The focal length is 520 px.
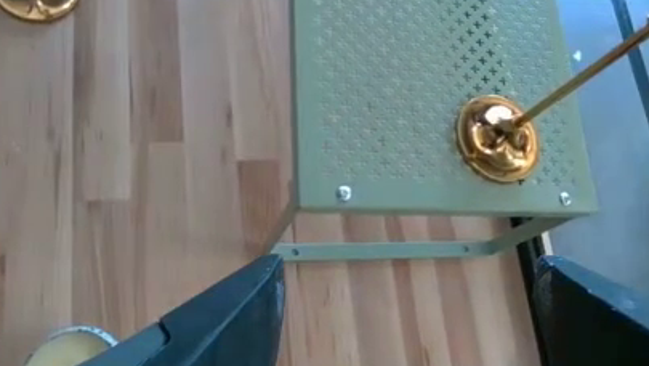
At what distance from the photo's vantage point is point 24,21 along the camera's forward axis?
0.47 metres

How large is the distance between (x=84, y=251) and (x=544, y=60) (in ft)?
1.31

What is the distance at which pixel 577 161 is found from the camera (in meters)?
0.38

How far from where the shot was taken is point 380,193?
0.34 metres

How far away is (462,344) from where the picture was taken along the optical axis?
1.567 ft

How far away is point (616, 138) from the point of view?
1711 mm

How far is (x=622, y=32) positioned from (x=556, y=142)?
1884mm

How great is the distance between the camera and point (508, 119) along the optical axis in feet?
1.16

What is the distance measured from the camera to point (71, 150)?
447 millimetres

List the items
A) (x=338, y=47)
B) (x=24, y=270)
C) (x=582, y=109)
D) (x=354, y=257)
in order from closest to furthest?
(x=338, y=47) < (x=24, y=270) < (x=354, y=257) < (x=582, y=109)

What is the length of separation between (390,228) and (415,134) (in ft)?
0.52

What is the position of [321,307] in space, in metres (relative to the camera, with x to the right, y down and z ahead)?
(-0.001, 0.109, 0.458)

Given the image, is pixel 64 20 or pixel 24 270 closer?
pixel 24 270

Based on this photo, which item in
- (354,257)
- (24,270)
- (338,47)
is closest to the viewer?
(338,47)

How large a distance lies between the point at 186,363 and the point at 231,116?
44.1 cm

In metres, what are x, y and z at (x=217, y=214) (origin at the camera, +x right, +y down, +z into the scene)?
(-0.091, 0.027, 0.460)

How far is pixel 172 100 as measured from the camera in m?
0.48

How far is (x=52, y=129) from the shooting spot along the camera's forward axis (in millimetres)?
448

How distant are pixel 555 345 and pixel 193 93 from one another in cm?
44.1

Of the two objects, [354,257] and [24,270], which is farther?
[354,257]

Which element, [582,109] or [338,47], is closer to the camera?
[338,47]

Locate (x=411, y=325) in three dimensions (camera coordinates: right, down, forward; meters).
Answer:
(0.081, 0.130, 0.472)

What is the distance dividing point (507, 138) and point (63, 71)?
0.37 meters
